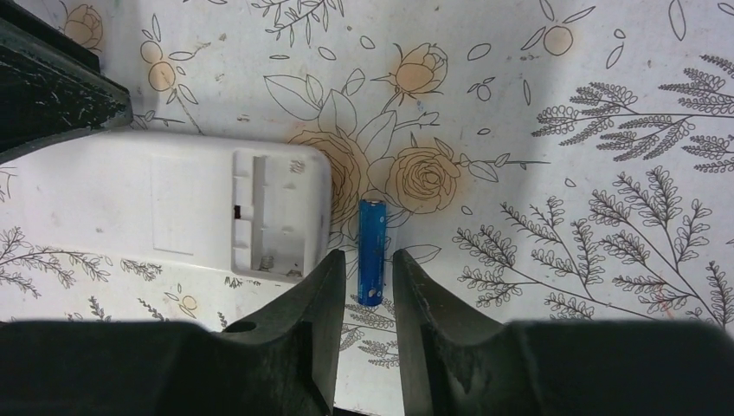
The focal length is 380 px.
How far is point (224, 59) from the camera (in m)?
0.15
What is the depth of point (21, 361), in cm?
3.2
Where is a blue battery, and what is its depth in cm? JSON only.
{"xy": [373, 208], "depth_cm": 14.3}
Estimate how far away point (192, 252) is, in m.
0.15
